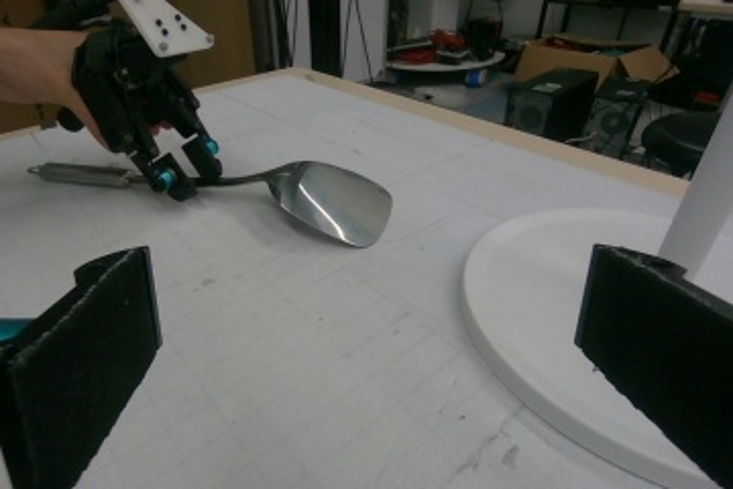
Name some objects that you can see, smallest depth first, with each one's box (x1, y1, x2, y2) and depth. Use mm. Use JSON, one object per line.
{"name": "black stool", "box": [641, 112, 721, 177], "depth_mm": 948}
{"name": "black computer tower", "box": [580, 77, 652, 159], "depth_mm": 1513}
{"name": "black computer tower", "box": [505, 67, 599, 143], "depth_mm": 1530}
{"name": "cardboard box", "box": [515, 35, 678, 86], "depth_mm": 2098}
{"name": "white round stand", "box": [387, 51, 505, 73], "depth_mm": 2870}

